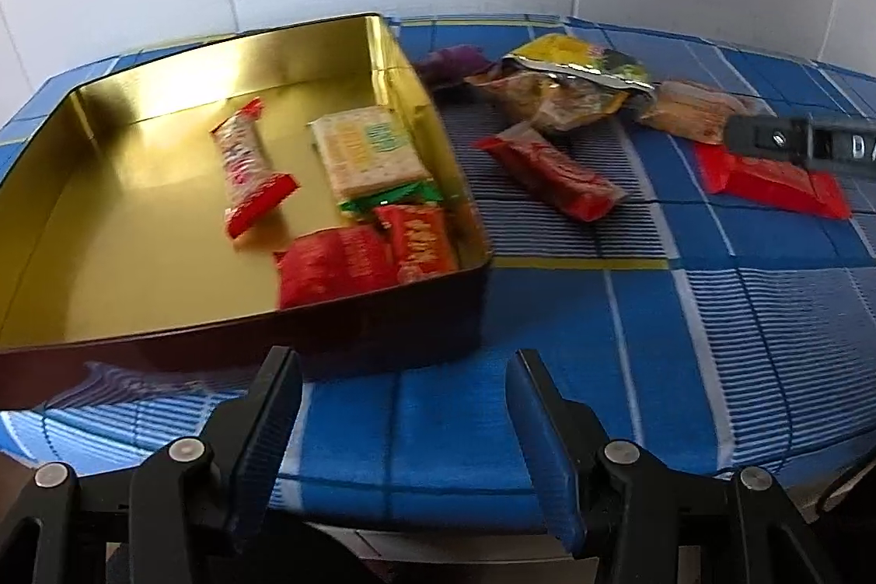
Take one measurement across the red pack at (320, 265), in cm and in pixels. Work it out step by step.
Real size ≈ 4.4 cm
Endpoints: (278, 274), (389, 252)
Apparent size = √((389 − 278)² + (274 − 252)²) = 113 px
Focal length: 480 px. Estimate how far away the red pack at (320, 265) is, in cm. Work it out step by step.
Depth = focal length × real size ÷ apparent size = 480 × 4.4 ÷ 113 = 18.7 cm
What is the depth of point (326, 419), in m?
0.172
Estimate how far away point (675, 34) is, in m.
0.433
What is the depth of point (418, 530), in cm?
15.7
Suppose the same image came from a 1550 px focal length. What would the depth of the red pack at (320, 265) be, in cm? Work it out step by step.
Depth = focal length × real size ÷ apparent size = 1550 × 4.4 ÷ 113 = 60.4 cm
